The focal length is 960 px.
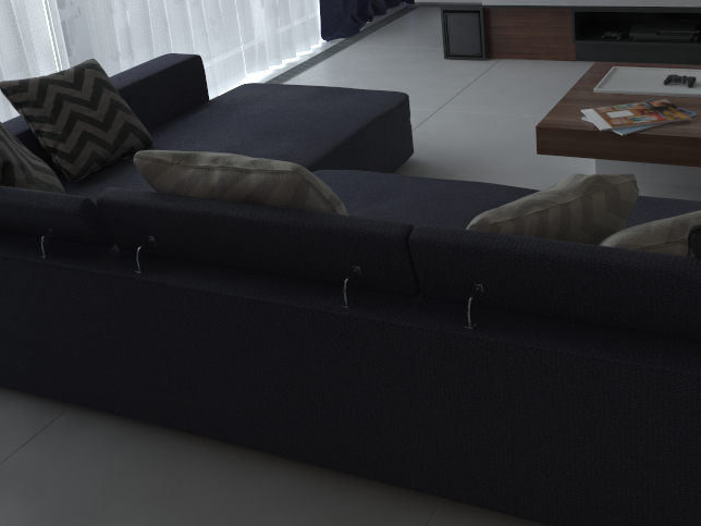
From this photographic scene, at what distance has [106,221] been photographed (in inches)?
92.4

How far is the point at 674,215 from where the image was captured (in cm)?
254

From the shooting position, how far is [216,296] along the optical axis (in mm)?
2167

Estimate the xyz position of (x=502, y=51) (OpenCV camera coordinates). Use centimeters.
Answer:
(84, -116, 519)

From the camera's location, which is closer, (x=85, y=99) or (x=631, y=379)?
(x=631, y=379)

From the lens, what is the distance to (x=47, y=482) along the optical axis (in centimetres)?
236

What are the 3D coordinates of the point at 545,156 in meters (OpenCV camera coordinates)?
(0.79, -0.43, 3.85)

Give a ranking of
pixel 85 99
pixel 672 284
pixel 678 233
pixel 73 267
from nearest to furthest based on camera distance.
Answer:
pixel 672 284 < pixel 678 233 < pixel 73 267 < pixel 85 99

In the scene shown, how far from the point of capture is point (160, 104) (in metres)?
3.77

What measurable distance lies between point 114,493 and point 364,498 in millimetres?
575

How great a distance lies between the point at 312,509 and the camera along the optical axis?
7.14 ft

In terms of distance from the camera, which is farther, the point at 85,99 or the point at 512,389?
the point at 85,99

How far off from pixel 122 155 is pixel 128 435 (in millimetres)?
1173

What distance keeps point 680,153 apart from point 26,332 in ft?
6.54

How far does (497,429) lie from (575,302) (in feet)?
1.01

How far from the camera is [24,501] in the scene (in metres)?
2.31

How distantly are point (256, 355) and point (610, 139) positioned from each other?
1506 mm

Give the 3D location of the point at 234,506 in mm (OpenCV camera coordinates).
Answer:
(-252, 526, 2214)

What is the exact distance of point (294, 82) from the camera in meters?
5.22

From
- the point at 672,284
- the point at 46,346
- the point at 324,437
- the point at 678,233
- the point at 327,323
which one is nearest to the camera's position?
the point at 672,284

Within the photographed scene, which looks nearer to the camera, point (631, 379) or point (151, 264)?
point (631, 379)

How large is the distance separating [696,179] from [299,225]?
193 centimetres

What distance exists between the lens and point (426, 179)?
2.99 meters
